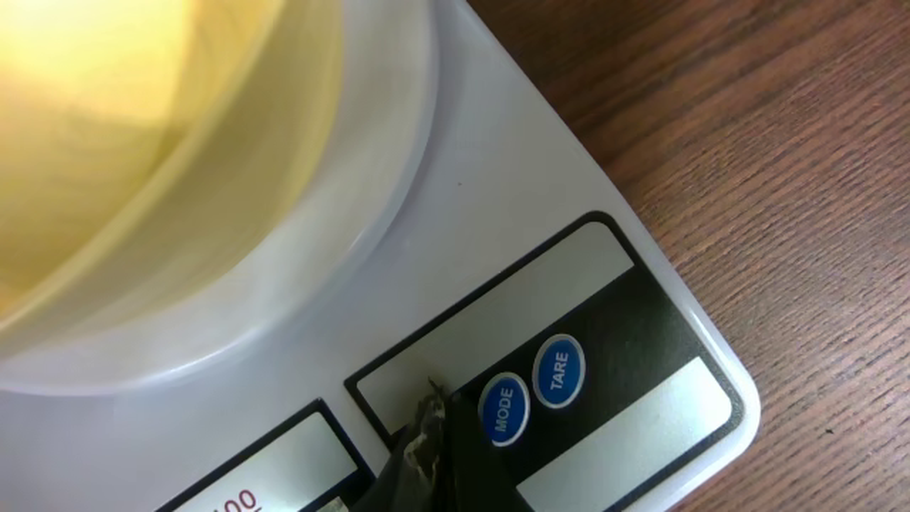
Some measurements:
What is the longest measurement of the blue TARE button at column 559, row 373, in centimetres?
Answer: 1.6 centimetres
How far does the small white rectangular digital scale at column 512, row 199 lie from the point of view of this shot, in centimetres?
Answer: 10.4 centimetres
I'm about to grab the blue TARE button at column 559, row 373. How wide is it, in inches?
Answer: 0.4 inches
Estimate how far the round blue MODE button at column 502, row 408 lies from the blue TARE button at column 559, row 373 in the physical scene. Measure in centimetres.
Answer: 1.4 centimetres
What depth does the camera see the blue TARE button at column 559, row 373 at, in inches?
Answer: 3.9 inches
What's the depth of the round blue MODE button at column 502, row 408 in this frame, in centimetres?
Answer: 9.9 centimetres
